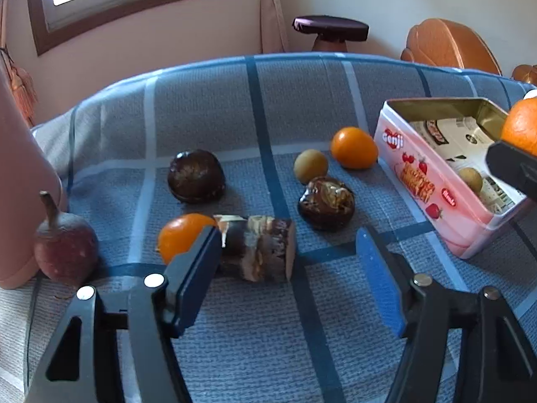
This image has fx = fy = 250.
1. Taking the small yellow-brown fruit located at (310, 166) as the fixed target, in which direction, right or left, must the dark round fruit located at (196, 179) travel within the frame?
right
2. Compared with the dark round fruit located at (196, 179), is the small orange fruit located at (353, 147) further right or left in the photo?
right
3. is the small orange fruit located at (353, 147) less than 2.8 cm across
Answer yes or no.
no
